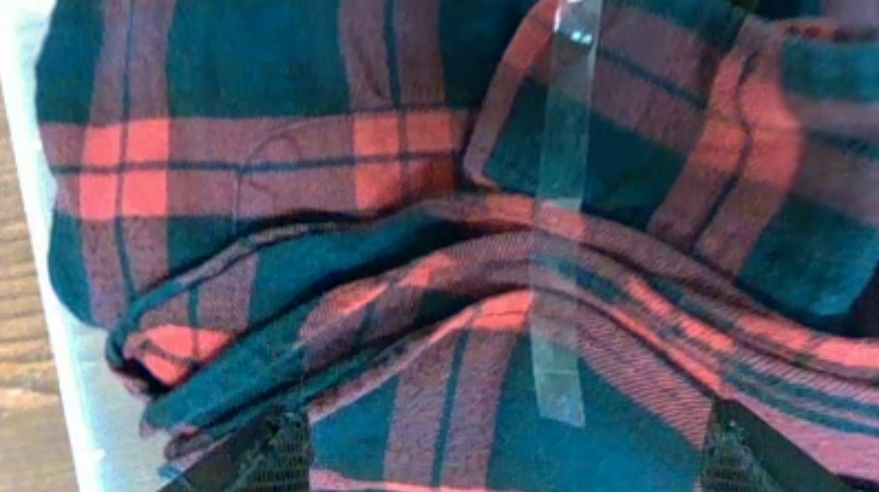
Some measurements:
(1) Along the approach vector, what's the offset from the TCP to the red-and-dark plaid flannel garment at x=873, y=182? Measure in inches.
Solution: 3.0 in
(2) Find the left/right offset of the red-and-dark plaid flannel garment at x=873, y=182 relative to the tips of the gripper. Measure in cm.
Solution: right 8.8 cm
